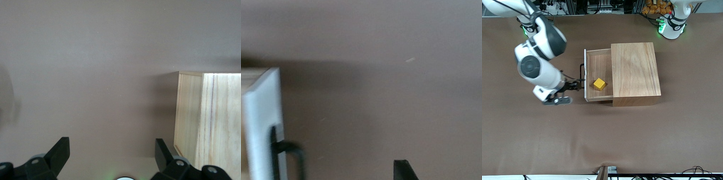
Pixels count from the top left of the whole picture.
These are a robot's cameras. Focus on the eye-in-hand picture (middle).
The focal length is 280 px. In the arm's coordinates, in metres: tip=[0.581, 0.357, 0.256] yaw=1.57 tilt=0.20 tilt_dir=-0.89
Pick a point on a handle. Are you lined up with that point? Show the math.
Handle: pixel (300, 177)
Where the gripper would land: (348, 64)
Error right in the image ≈ -0.041 m
Error up in the image ≈ -0.094 m
Image right, in the arm's axes = (cos(yaw), sin(yaw)) = (cos(1.57), sin(1.57)) = (0.001, 1.000)
Image up, in the arm's axes = (-sin(yaw), cos(yaw)) = (-1.000, 0.001)
Move = error right × image right + error up × image up = -0.041 × (0.001, 1.000) + (-0.094) × (-1.000, 0.001) = (0.094, -0.041) m
Goal = tip + move = (0.581, 0.357) + (0.094, -0.041) = (0.675, 0.316) m
Distance to move = √(0.094² + (-0.041)²) = 0.103 m
Lined up (within 0.02 m)? 0.103 ≥ 0.02, so no
